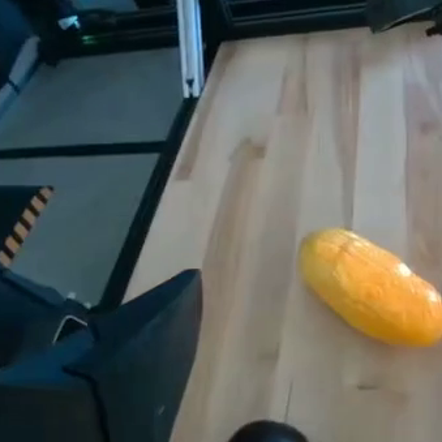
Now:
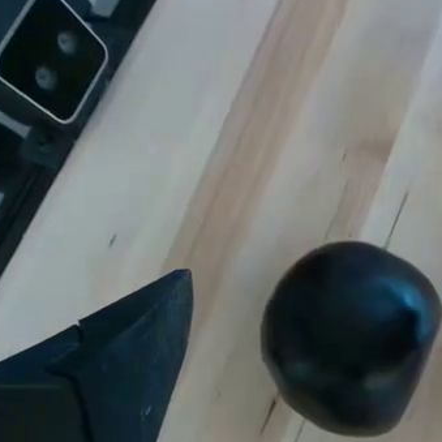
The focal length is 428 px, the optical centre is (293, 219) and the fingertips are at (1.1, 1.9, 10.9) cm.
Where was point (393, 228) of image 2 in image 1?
[288, 403]
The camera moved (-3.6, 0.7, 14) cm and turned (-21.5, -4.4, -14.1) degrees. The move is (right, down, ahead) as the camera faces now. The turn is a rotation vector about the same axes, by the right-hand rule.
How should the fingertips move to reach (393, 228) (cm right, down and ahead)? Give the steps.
Match in image 1: (288, 403)
Lens distortion: small
Without the rotation = (288, 403) rotated by (21.5, 4.4, 14.1) degrees = (298, 231)
Shift in x = 298 - 393 = -95 px
Pixels from centre = 298 - 293 = 5 px
Depth = (focal length * move right - pixels from centre * move ahead) / shift = (428 * (-3.6) - 5 * 14) / (-95) = (-1540.8 - 70) / (-95) = -1610.8 / (-95) = 17.0 cm
Right of the camera = (x - centre x) * depth / focal length = (393 - 293) * 17.0 / 428 = 4.0 cm
Down from the camera = (y - centre y) * depth / focal length = (228 - 219) * 17.0 / 428 = 0.4 cm
Offset = (right, down, depth) - fingertips = (4.0, 0.4, 17.0) - (1.1, 1.9, 10.9) = (2.9, -1.5, 6.1) cm
Between the fingers? no
